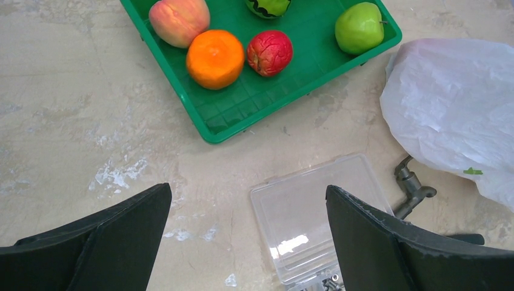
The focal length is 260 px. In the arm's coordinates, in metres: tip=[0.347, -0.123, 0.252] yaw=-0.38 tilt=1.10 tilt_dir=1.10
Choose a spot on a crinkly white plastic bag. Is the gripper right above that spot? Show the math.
Crinkly white plastic bag: pixel (447, 98)
Where the gripper would land: (221, 203)
Offset right in the image ~ 0.300 m
Offset up in the image ~ 0.145 m
Image right, in the arm's axes = (cos(yaw), sin(yaw)) = (cos(-0.38), sin(-0.38)) = (0.929, -0.371)
Image up, in the arm's axes = (-sin(yaw), cos(yaw)) = (0.371, 0.929)
Move = offset right * image right + offset up * image up = 0.300 * (0.929, -0.371) + 0.145 * (0.371, 0.929) = (0.332, 0.023) m
Goal = tip + move = (0.347, -0.123) + (0.332, 0.023) = (0.679, -0.100) m
Distance to move = sqrt(0.332**2 + 0.023**2) = 0.333 m
Lined up (within 0.02 m)? 0.333 >= 0.02, so no
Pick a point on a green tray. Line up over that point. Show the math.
Green tray: pixel (223, 110)
Where the gripper would land: (221, 203)
Offset right in the image ~ -0.003 m
Offset up in the image ~ 0.138 m
Image right, in the arm's axes = (cos(yaw), sin(yaw)) = (cos(-0.38), sin(-0.38)) = (0.929, -0.371)
Image up, in the arm's axes = (-sin(yaw), cos(yaw)) = (0.371, 0.929)
Move = offset right * image right + offset up * image up = -0.003 * (0.929, -0.371) + 0.138 * (0.371, 0.929) = (0.048, 0.129) m
Goal = tip + move = (0.347, -0.123) + (0.048, 0.129) = (0.395, 0.006) m
Distance to move = sqrt(0.048**2 + 0.129**2) = 0.138 m
Lined up to begin with (within 0.02 m)? 0.138 >= 0.02, so no
